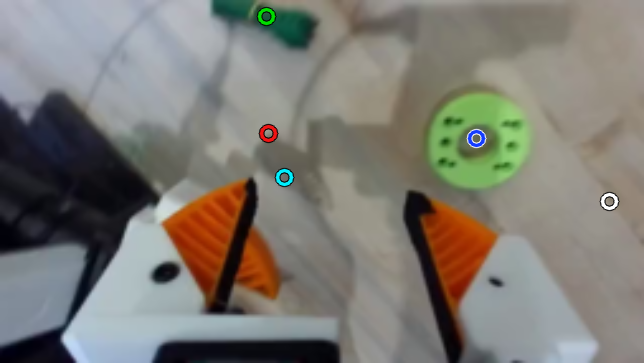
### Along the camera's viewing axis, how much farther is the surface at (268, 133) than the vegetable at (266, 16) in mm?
approximately 63 mm

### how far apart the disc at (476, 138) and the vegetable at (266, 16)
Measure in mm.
approximately 224 mm

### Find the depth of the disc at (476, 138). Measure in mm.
approximately 350 mm

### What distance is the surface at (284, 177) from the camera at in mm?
approximately 404 mm

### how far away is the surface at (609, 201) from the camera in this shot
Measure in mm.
approximately 347 mm

